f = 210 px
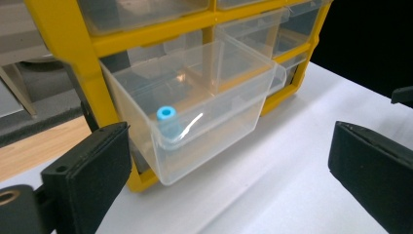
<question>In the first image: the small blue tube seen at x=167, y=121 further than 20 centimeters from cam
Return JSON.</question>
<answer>{"answer": false}</answer>
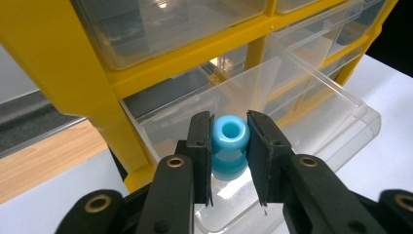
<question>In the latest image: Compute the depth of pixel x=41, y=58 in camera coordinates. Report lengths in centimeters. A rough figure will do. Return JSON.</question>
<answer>{"answer_cm": 7}</answer>
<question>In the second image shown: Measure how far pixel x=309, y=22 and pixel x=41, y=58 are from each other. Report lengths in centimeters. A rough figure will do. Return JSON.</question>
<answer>{"answer_cm": 18}</answer>
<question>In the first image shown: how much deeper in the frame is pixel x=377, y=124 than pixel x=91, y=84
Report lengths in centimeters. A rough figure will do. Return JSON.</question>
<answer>{"answer_cm": 25}</answer>
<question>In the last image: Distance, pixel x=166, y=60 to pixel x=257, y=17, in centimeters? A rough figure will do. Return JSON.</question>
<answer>{"answer_cm": 8}</answer>
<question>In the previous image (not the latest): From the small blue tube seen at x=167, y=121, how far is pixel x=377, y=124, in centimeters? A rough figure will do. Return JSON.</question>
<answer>{"answer_cm": 46}</answer>
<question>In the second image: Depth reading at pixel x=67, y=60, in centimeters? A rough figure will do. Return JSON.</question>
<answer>{"answer_cm": 8}</answer>
